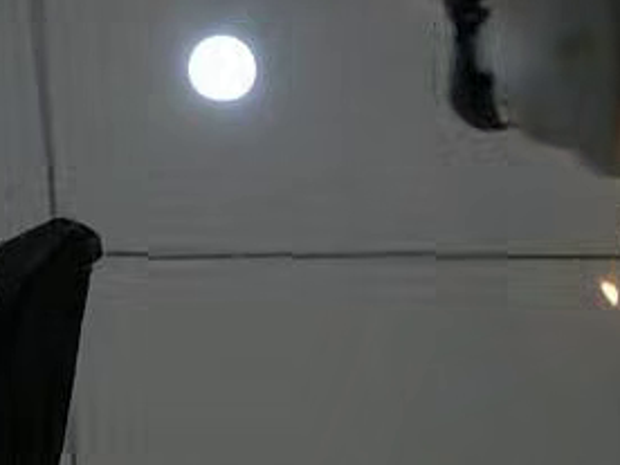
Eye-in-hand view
Query: Can you measure point (452, 95) to point (16, 115) (inches)?
Result: about 12.7 inches
Query: Can you measure point (257, 324) to point (299, 50) (inches)?
Result: about 8.6 inches
Query: Can you measure point (400, 248) to point (367, 232) (inches)?
Result: about 1.1 inches
Query: distance from camera to point (400, 248) (inches)?
Result: about 27.4 inches
Query: I'd like the distance from the camera to point (16, 115). I need it in inches.
Result: about 26.4 inches
Query: Depth reading at point (452, 95) (inches)?
Result: about 23.6 inches
Query: So how far away from us is point (257, 324) in this picture (inches)?
Result: about 28.4 inches
Query: How far back from the lens is point (14, 180) (inches)?
Result: about 27.1 inches
